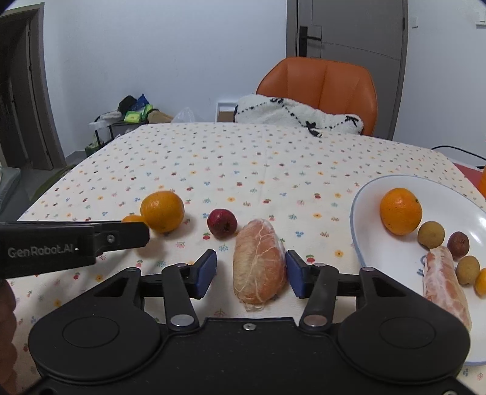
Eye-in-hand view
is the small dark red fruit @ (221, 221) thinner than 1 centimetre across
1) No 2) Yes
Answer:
1
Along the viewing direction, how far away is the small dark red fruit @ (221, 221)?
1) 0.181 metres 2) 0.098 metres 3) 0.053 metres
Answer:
1
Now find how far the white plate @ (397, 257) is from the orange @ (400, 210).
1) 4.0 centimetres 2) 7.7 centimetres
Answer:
1
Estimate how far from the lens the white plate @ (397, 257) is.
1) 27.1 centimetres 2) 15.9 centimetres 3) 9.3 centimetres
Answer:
2
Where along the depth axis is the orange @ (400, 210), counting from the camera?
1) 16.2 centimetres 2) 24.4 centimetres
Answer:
1
